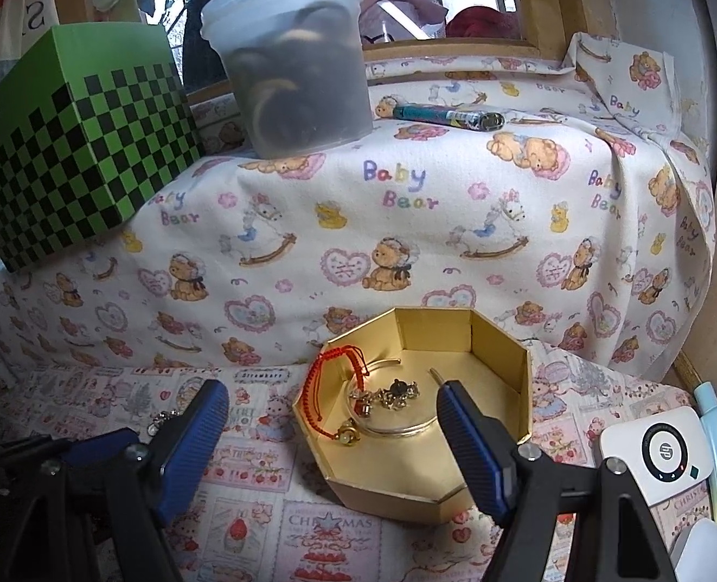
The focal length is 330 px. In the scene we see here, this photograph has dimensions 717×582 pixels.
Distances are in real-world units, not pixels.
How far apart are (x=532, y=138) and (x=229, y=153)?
0.678 feet

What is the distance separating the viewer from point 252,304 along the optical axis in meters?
0.210

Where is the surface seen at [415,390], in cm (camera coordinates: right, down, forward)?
(3.5, 6.0, 19.2)

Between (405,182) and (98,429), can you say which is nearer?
(405,182)

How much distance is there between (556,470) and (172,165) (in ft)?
0.878

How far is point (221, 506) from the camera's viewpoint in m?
0.150

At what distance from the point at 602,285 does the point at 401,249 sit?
147 millimetres

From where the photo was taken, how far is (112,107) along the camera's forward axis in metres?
0.132

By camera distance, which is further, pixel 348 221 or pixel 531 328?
pixel 531 328

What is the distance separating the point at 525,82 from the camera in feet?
0.698

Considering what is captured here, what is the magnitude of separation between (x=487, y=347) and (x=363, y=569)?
0.472 feet

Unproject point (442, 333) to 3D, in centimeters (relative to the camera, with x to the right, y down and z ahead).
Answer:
(5.5, 2.7, 21.1)

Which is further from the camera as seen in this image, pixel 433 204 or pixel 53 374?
pixel 53 374

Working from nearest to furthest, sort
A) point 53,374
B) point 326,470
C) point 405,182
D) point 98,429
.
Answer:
point 326,470 < point 405,182 < point 98,429 < point 53,374

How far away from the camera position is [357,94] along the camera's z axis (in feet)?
0.537

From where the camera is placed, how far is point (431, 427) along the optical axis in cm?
17.5

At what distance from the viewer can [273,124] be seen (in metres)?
0.161

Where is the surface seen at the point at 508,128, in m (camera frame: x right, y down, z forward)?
(0.083, -0.088, 0.152)

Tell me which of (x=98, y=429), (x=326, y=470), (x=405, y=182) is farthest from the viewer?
(x=98, y=429)

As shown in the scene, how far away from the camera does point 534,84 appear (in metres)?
0.212

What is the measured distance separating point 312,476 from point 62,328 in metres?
0.281

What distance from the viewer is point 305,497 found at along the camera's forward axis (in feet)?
0.504

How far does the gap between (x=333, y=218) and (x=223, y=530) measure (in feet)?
0.609
